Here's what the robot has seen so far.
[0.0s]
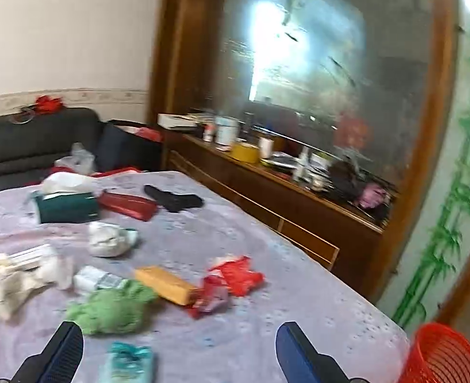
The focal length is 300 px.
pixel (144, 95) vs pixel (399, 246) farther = pixel (144, 95)
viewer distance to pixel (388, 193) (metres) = 0.75
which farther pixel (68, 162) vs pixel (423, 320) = pixel (68, 162)
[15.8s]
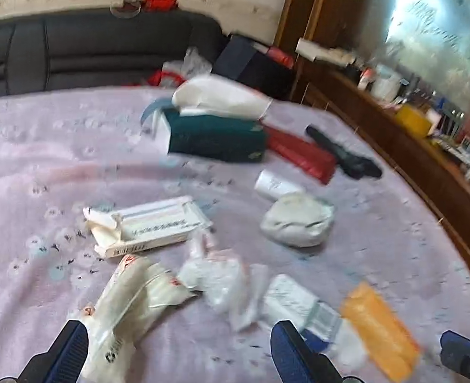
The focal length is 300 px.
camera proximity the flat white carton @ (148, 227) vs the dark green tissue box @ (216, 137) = flat white carton
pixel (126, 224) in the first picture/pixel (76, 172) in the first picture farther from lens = pixel (76, 172) in the first picture
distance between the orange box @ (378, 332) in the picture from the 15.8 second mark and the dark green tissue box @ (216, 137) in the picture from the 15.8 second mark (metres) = 0.30
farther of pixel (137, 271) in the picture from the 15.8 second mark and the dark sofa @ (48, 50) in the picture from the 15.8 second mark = dark sofa @ (48, 50) in the picture from the 15.8 second mark
